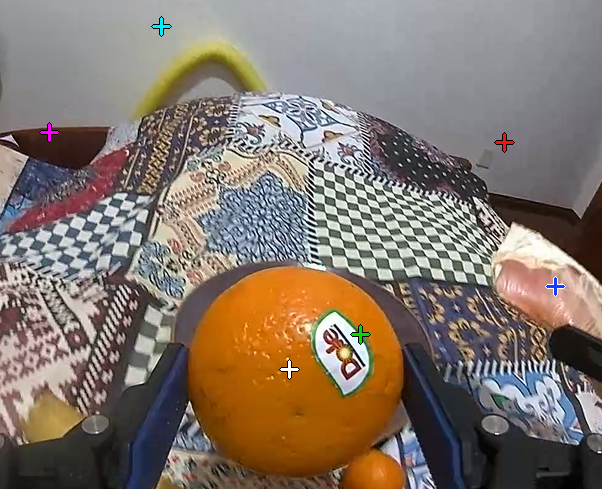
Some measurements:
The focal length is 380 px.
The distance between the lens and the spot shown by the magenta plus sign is 680 mm.
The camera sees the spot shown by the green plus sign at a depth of 100 mm.
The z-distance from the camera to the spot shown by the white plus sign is 93 mm.
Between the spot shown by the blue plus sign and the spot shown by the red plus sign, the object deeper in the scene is the spot shown by the red plus sign.
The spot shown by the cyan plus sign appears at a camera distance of 1090 mm.
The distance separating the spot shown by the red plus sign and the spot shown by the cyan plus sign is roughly 1544 mm.
